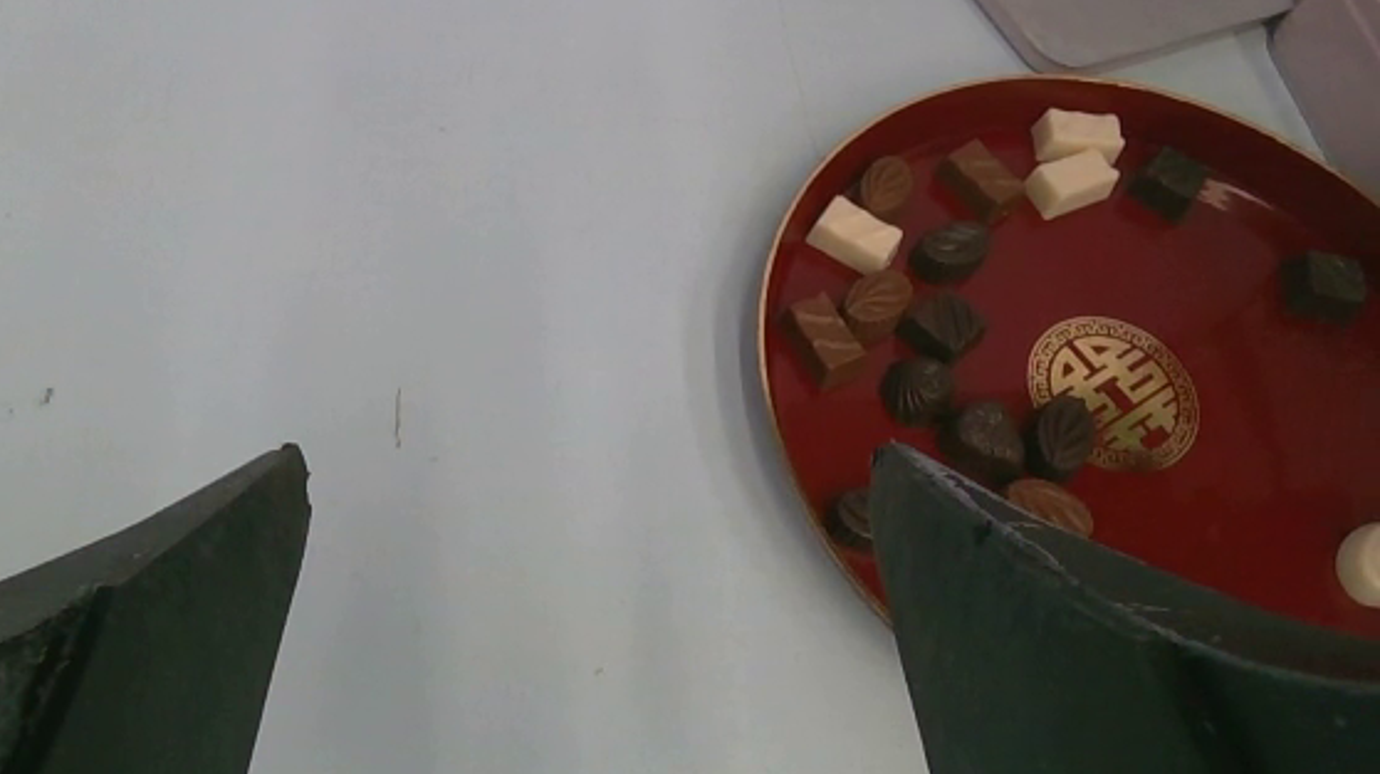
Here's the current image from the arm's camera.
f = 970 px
To bring the dark chocolate at (943, 325) to the red plate at (1158, 312), is the motion to the right or to the left in the image?
Answer: right
is the dark chocolate at (943, 325) down or up from the white cube at (1064, 132) in the frame
Answer: down
Direction check: does moving the cream-white chocolate at (849, 231) to the white cube at (1064, 132) mean going left or right in the image?
Answer: right
Quick one: in the image, is the red plate at (1158, 312) down or up from the white cube at (1064, 132)?
Answer: down
Looking at the gripper camera image, is the dark chocolate at (943, 325) wider than 1.3 centimetres? Return a boolean.
Answer: true
